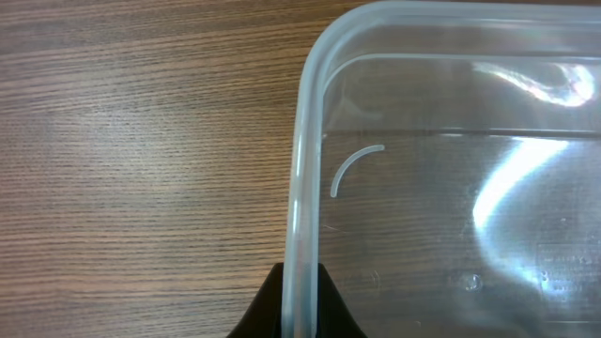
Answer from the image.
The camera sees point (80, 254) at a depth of 16.0 cm.
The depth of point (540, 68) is 16.3 cm.
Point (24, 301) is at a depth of 16.0 cm.
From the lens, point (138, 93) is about 15.9 cm away.
